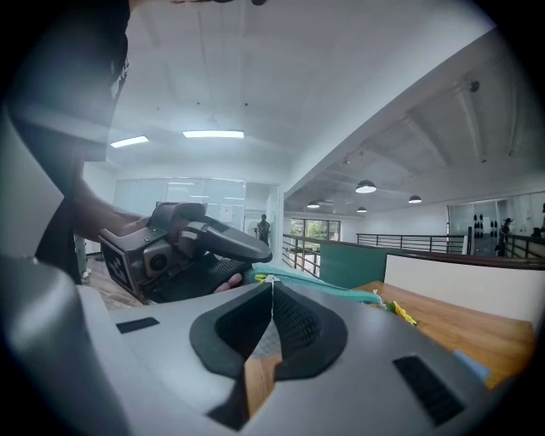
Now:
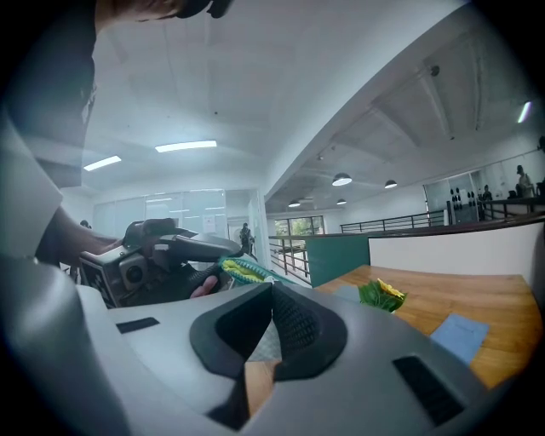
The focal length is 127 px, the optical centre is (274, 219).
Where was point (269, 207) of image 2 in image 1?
[287, 205]
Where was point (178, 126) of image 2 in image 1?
[207, 114]
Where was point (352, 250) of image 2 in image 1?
[367, 264]
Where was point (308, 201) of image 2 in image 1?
[328, 204]
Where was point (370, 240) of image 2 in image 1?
[388, 257]
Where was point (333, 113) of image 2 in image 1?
[367, 118]
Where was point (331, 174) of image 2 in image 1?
[356, 180]
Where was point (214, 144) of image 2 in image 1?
[241, 135]
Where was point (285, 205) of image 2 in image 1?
[304, 205]
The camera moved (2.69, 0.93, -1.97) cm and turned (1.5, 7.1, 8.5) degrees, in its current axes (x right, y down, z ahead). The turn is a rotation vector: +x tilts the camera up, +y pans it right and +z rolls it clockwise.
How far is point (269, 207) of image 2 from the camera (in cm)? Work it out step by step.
Same point in image 1: (287, 205)
Lens distortion: small
With the camera's turn undone = (287, 205) rotated by (-1.5, -7.1, -8.5) degrees = (269, 208)
Disparity in y = 208 − 207 = 1 px, too small to triangulate
Depth ≈ 502.4 cm
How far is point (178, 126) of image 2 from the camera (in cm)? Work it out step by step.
Same point in image 1: (207, 114)
Lens distortion: too large to triangulate
Depth ≈ 198.0 cm
